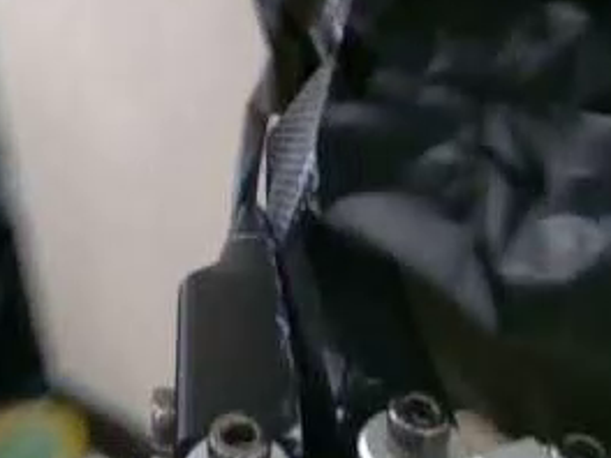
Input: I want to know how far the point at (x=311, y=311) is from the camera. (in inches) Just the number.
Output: 4.3
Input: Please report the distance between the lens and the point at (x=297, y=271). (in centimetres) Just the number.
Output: 12.0
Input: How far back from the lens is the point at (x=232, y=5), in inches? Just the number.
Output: 18.1
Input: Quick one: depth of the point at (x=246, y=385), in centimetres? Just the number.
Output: 9.9
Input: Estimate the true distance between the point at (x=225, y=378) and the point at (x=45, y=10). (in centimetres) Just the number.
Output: 53.8
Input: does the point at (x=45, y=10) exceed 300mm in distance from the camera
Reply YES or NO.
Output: YES
